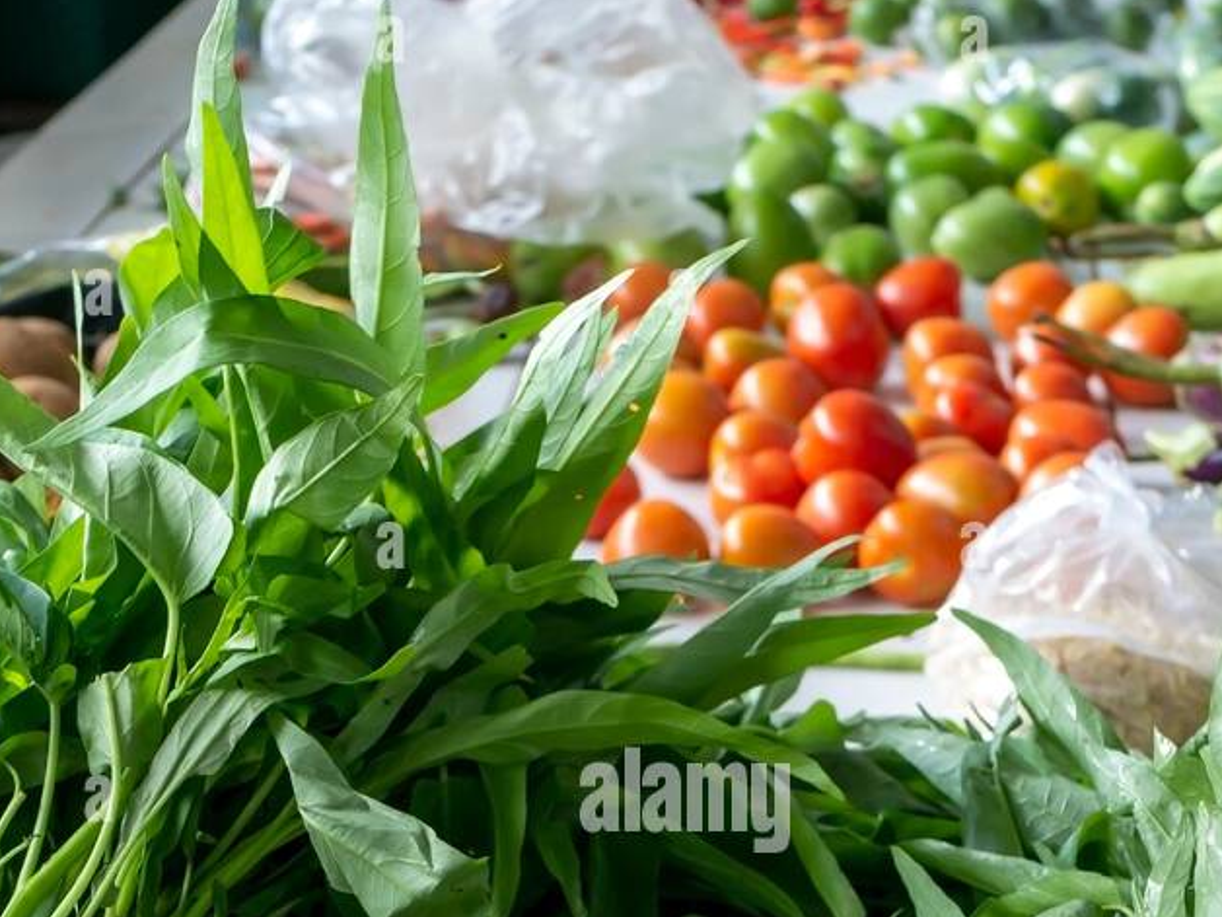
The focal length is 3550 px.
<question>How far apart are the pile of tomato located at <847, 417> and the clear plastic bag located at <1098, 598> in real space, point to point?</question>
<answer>A straight line from the pile of tomato located at <847, 417> to the clear plastic bag located at <1098, 598> would be 0.27 metres long.</answer>
